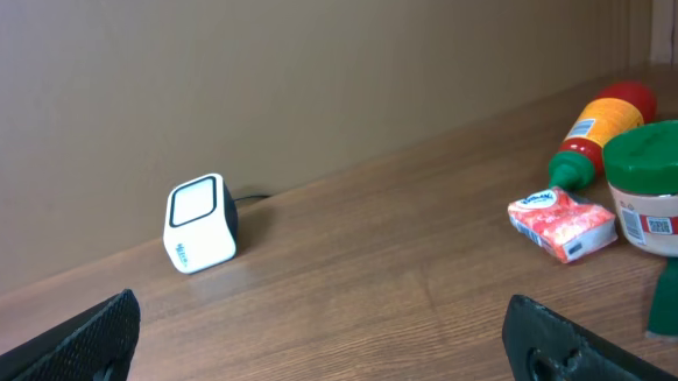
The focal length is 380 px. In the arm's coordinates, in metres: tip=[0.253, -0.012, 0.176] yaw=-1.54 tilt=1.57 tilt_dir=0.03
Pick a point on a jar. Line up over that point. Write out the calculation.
Jar: at (649, 156)
Going straight down, the gripper lands: below the picture
Gap right in the picture ≈ 0.212 m
Gap up in the picture ≈ 0.180 m
Picture right, in the arm's axes = (cos(yaw), sin(yaw)) = (cos(-1.54), sin(-1.54)) = (0.031, -1.000)
Picture up, in the arm's axes = (-sin(yaw), cos(yaw)) = (1.000, 0.031)
Move = gap right * picture right + gap up * picture up = 0.212 * (0.031, -1.000) + 0.180 * (1.000, 0.031) = (0.187, -0.206) m
Target = tip + move = (0.253, -0.012) + (0.187, -0.206) = (0.440, -0.218) m
Length of the move = sqrt(0.187^2 + (-0.206)^2) = 0.278 m
Lined up to begin with (within 0.02 m)? 0.278 >= 0.02, so no
